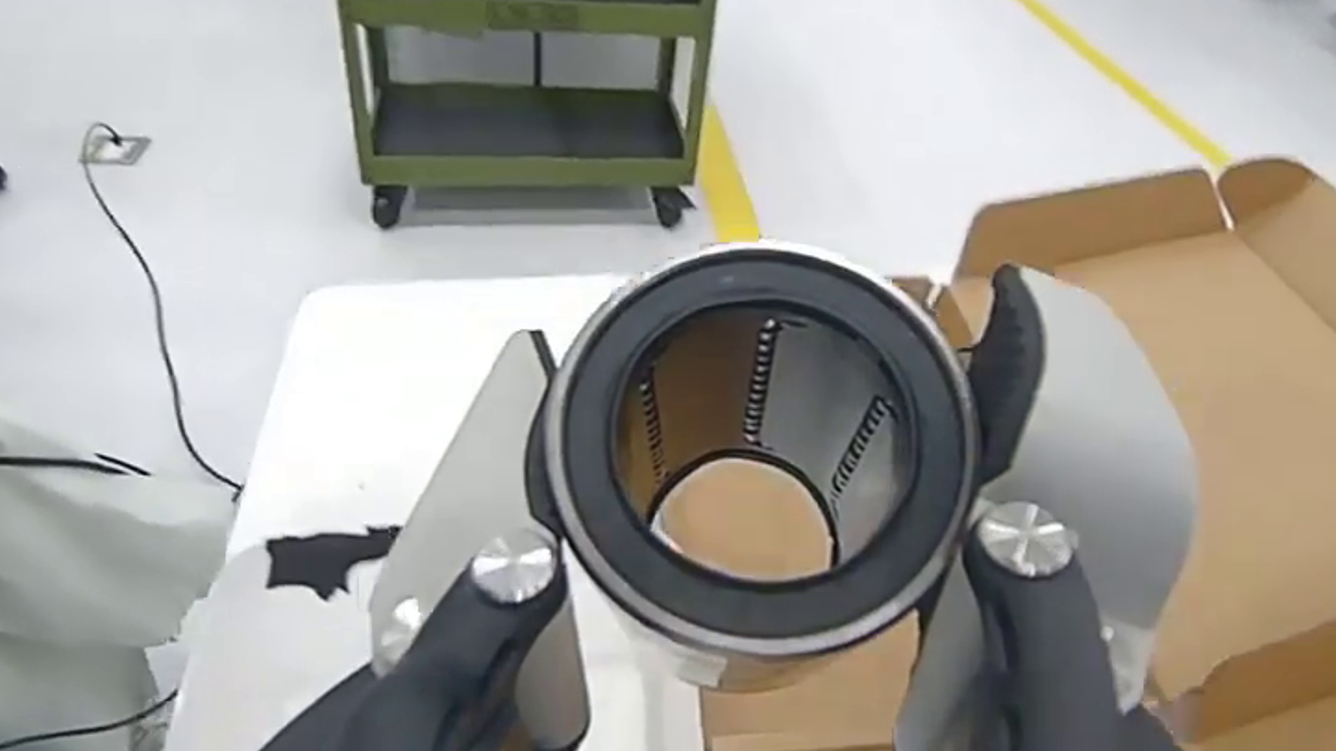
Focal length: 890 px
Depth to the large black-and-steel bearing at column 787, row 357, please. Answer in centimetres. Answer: 11.6
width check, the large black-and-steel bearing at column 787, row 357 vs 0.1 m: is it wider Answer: no
